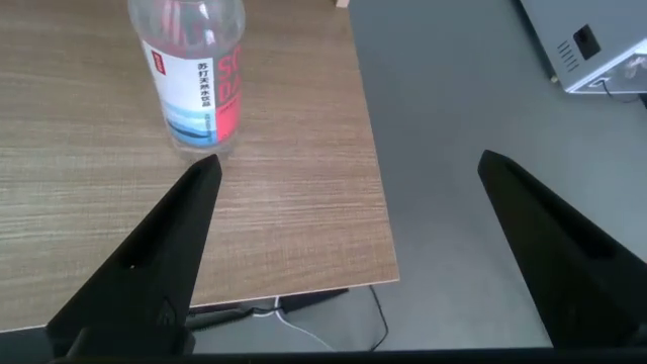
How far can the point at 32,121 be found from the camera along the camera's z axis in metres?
0.280

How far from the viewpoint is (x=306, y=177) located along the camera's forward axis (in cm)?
33.4

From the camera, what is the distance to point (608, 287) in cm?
7.0

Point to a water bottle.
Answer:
[192,76]

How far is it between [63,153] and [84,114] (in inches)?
1.58

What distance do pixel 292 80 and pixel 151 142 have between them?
0.533 ft

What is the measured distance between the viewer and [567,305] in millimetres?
79

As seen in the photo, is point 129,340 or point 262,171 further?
point 262,171

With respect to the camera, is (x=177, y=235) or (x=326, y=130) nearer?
(x=177, y=235)

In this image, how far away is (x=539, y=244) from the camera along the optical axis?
0.090m

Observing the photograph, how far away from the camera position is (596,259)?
0.252 feet

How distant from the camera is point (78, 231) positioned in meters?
0.261

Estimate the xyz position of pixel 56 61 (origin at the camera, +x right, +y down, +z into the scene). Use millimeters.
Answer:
(-246, -110, 303)

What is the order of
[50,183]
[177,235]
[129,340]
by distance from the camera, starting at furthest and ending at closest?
[50,183] > [177,235] > [129,340]

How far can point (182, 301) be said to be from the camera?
0.088 m

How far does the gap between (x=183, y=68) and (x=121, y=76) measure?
0.573 ft

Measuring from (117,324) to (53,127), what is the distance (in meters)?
0.300

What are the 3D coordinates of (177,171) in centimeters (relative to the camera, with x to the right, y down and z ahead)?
(-13.1, -0.8, 30.0)
